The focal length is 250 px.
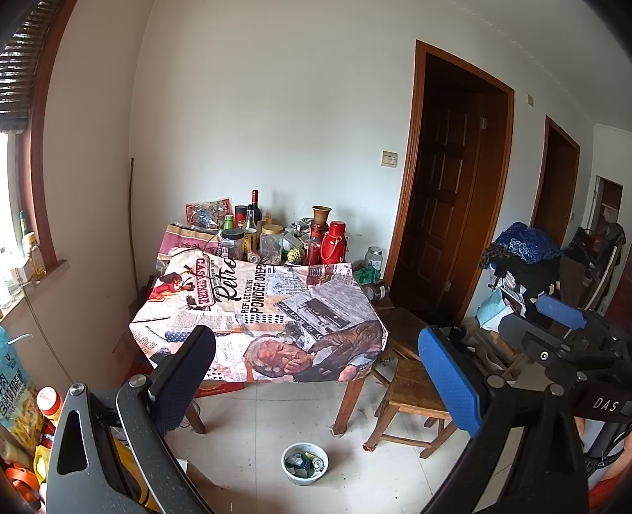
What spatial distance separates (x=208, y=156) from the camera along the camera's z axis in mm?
1092

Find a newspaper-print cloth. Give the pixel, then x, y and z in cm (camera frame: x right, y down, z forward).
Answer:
[259,317], at (-16.5, 17.7, 71.2)

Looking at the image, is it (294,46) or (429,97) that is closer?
(294,46)

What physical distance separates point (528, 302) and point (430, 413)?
999 millimetres

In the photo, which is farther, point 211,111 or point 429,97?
point 429,97

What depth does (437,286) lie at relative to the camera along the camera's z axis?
2.041 meters

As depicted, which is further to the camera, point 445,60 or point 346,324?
point 445,60

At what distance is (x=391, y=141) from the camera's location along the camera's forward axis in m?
1.192

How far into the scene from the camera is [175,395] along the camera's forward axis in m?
0.074

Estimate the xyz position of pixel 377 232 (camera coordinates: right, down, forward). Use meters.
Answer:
(0.346, -0.139, 1.400)

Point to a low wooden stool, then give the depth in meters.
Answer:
(411,399), 0.758 meters

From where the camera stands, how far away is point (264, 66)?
3.102 feet

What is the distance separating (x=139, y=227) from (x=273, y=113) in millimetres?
944

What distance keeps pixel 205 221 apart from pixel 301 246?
1.655ft

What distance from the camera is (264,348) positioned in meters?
0.647

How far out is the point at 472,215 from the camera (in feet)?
5.419

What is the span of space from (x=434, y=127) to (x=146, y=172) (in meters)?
2.199

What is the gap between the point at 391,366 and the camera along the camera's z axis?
1.453 meters

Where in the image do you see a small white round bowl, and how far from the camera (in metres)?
(304, 463), 0.745 metres

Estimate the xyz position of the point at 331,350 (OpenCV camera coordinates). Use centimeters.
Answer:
(4.4, 26.3, 68.0)

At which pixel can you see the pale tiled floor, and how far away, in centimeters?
(251,420), 101.9 centimeters
